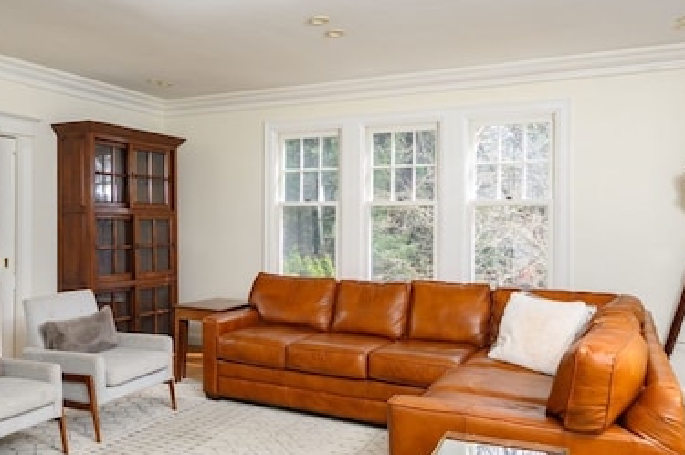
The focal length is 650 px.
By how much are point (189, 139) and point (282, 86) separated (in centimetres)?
123

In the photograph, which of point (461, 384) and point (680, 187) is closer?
point (461, 384)

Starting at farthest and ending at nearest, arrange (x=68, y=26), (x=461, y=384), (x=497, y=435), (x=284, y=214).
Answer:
1. (x=284, y=214)
2. (x=68, y=26)
3. (x=461, y=384)
4. (x=497, y=435)

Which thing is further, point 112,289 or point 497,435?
point 112,289

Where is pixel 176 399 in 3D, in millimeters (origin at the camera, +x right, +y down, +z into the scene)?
(-1236, 1274, 4663)

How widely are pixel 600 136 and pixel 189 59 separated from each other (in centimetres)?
323

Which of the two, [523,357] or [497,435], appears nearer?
[497,435]

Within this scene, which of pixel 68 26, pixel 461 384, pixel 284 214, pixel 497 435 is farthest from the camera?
pixel 284 214

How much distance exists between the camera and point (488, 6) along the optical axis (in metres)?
3.96

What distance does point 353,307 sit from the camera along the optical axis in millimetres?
4953

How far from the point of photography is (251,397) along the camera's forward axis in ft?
15.1

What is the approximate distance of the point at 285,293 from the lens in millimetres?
5211

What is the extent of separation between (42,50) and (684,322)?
5.13 m

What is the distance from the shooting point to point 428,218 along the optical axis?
19.0 feet

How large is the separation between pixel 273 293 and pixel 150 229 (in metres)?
1.59

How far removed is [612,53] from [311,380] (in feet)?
10.7

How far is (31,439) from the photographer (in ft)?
12.1

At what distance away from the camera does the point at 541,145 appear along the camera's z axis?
5440 millimetres

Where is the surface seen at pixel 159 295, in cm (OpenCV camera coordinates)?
(-180, 66, 617)

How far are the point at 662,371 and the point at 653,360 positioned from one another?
0.15 metres

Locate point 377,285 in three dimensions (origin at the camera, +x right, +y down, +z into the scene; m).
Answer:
(0.25, 0.45, 5.04)

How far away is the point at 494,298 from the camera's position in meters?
4.71

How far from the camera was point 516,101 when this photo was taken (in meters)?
5.44
